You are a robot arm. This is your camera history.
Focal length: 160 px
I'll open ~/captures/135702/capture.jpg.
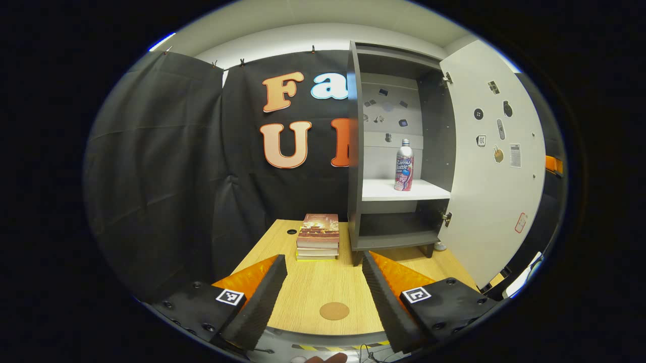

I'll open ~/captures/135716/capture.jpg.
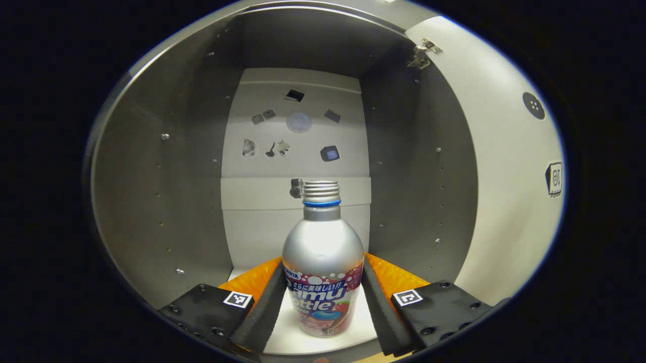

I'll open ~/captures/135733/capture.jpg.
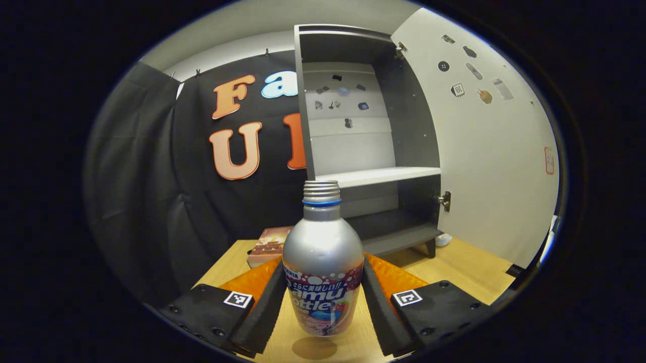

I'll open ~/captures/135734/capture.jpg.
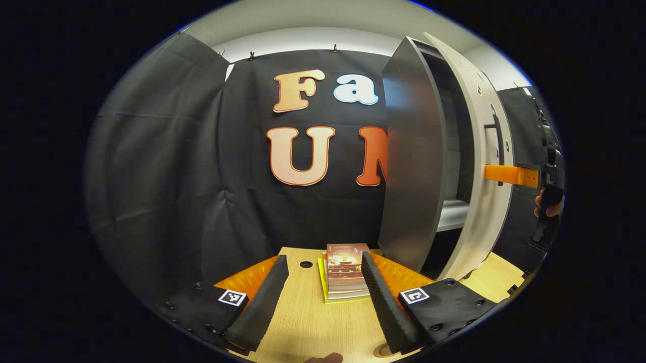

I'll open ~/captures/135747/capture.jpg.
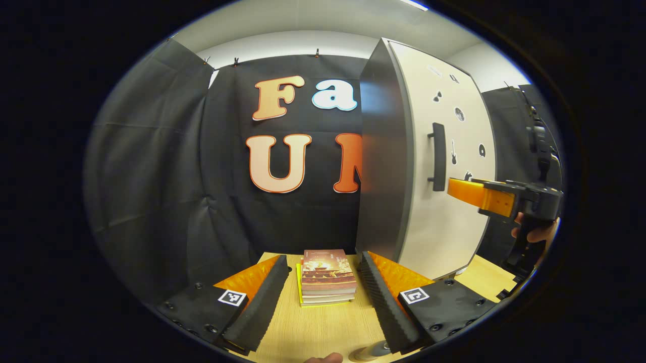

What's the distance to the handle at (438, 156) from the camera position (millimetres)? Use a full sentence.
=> Looking through the camera, the handle at (438, 156) is about 240 mm away.
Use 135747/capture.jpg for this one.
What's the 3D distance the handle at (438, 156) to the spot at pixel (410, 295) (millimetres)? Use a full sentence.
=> The vector from the handle at (438, 156) to the spot at pixel (410, 295) has a length of 270 mm.
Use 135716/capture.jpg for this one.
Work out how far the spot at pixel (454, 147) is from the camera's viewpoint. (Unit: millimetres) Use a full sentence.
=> The spot at pixel (454, 147) has a depth from the camera of 174 mm.
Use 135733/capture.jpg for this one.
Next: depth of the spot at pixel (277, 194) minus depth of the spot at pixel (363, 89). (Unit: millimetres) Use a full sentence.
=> The front-to-back separation from the spot at pixel (363, 89) back to the spot at pixel (277, 194) is 183 mm.
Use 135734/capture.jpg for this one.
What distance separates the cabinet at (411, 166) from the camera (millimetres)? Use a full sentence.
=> The distance between the lens and the cabinet at (411, 166) is 410 mm.
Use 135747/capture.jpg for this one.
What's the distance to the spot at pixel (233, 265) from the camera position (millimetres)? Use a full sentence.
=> From the lens, the spot at pixel (233, 265) is about 744 mm away.
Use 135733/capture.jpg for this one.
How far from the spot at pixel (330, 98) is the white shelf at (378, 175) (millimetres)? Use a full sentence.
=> The direct distance between the white shelf at (378, 175) and the spot at pixel (330, 98) works out to 466 mm.
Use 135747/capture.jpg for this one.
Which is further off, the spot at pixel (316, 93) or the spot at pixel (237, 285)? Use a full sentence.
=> Of the spot at pixel (316, 93) and the spot at pixel (237, 285), the camera is farther from the spot at pixel (316, 93).
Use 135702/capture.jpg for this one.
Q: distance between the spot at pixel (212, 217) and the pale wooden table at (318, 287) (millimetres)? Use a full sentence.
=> Measured in 3D, the distance from the spot at pixel (212, 217) to the pale wooden table at (318, 287) is 759 mm.
